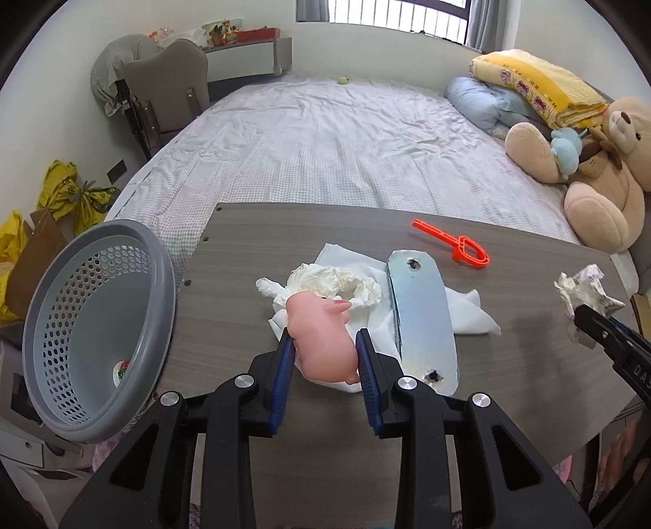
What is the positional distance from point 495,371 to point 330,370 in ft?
0.55

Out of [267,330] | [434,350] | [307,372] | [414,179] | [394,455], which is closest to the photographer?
[307,372]

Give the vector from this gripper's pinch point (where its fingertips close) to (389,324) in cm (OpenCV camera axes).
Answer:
(5.0, 0.6, 5.7)

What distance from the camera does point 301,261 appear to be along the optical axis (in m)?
0.24

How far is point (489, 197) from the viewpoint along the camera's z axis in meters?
0.48

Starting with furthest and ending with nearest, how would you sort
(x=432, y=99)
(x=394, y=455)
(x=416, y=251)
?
(x=432, y=99)
(x=416, y=251)
(x=394, y=455)

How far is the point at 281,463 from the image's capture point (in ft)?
0.44

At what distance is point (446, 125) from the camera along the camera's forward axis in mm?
775

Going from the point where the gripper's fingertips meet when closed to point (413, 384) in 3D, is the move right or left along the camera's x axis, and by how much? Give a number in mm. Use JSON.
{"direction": "right", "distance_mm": 30}

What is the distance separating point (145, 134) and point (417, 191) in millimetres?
1493

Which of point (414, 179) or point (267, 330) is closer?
point (267, 330)

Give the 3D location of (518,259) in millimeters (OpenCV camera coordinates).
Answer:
(249, -17, 252)

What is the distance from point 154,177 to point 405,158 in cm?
62.8

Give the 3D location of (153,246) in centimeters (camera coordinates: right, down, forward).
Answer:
(-17.5, -2.6, 20.9)

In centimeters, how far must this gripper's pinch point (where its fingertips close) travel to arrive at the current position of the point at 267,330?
8.2

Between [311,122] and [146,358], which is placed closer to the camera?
[146,358]

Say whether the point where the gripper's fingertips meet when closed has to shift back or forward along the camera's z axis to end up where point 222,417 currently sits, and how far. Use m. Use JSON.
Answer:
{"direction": "back", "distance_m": 0.072}

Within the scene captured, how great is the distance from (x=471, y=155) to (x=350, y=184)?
1.602ft

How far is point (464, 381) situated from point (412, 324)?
7.0 cm

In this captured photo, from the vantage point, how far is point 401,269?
218 millimetres

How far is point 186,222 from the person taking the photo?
39.6 cm

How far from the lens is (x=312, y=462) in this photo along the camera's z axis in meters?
0.14

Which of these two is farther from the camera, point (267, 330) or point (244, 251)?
point (244, 251)

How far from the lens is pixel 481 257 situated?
0.800ft

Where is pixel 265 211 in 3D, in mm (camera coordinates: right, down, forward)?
(-69, -71, 277)

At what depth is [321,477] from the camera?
5.12 inches

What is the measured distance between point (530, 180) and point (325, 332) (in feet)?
3.04
